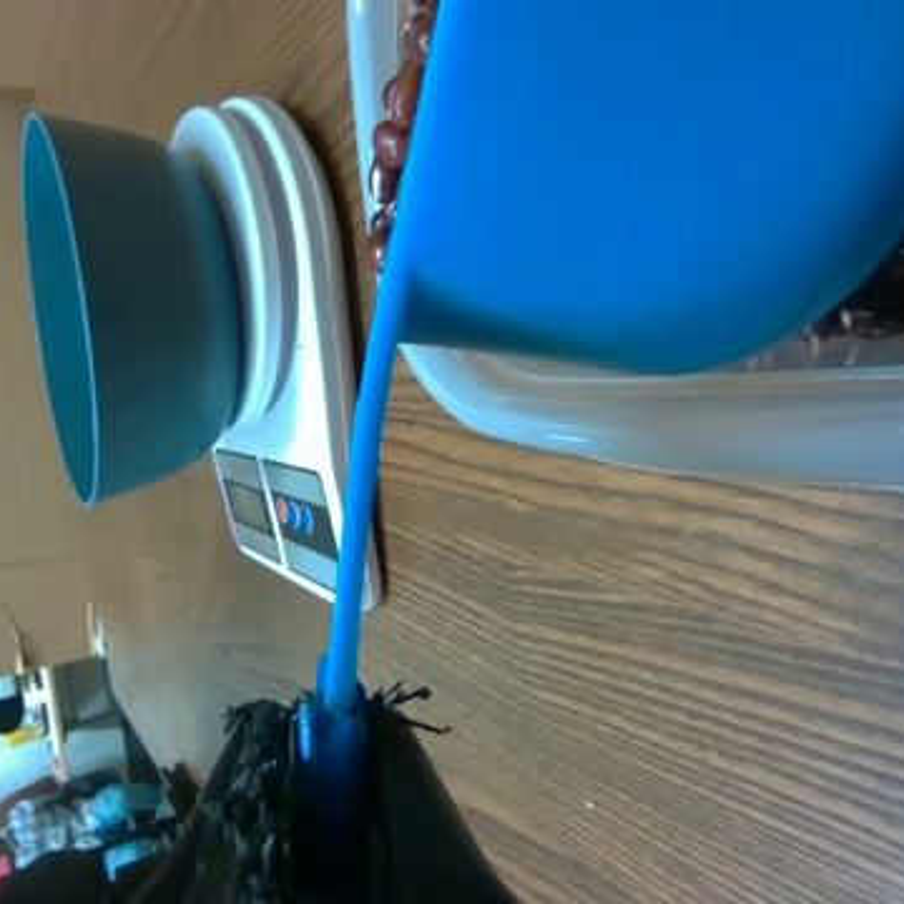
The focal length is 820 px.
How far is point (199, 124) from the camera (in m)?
0.335
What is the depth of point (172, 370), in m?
0.305
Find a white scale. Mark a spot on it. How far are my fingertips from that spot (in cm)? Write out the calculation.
Where the fingertips would meet: pixel (347, 747), depth ≈ 9.5 cm
White scale: pixel (282, 450), depth ≈ 35.9 cm
Forward = object depth - fingertip depth = 35.9 - 9.5 = 26.4 cm
Right of the fingertips ≈ -2.9 cm
Down from the fingertips ≈ -3.4 cm
Total distance = √(forward² + right² + down²) = √(26.4² + (-2.9)² + (-3.4)²) = 26.8 cm
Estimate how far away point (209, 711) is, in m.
0.635
